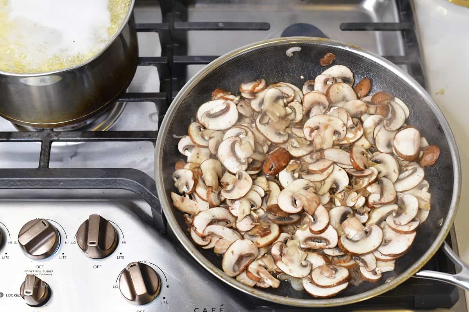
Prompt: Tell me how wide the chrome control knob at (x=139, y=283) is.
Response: I'd estimate 4.2 centimetres.

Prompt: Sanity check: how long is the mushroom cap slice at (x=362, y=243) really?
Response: Around 4.6 centimetres, longest side.

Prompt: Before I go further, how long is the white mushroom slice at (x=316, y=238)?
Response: Best guess, 4.7 centimetres.

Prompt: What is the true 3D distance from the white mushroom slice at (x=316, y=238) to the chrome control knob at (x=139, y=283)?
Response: That's roughly 19.2 centimetres.

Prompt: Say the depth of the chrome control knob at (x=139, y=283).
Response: Looks like 62.2 centimetres.

